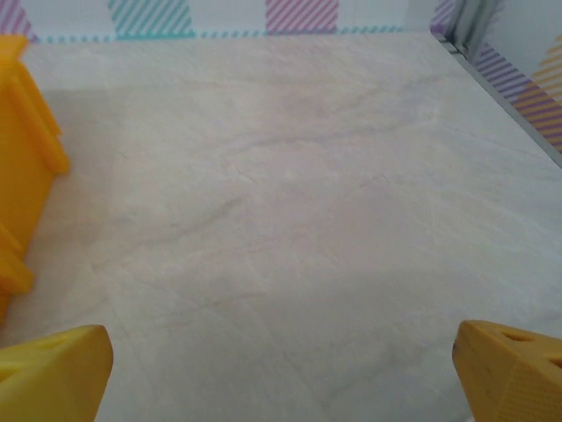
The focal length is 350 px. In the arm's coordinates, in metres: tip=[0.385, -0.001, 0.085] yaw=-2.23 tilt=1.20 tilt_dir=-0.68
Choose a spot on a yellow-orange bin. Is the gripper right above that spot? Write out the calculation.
Yellow-orange bin: pixel (32, 153)
Spot straight below the gripper: (275, 409)
Error right in the image ≈ -0.147 m
Error up in the image ≈ 0.129 m
Image right, in the arm's axes = (cos(yaw), sin(yaw)) = (cos(-2.23), sin(-2.23)) = (-0.612, -0.790)
Image up, in the arm's axes = (-sin(yaw), cos(yaw)) = (0.790, -0.612)
Move = error right * image right + error up * image up = -0.147 * (-0.612, -0.790) + 0.129 * (0.790, -0.612) = (0.192, 0.037) m
Target = tip + move = (0.385, -0.001) + (0.192, 0.037) = (0.577, 0.036) m
Distance to move = sqrt(0.192^2 + 0.037^2) = 0.196 m
Lined up (within 0.02 m)? 0.196 >= 0.02, so no
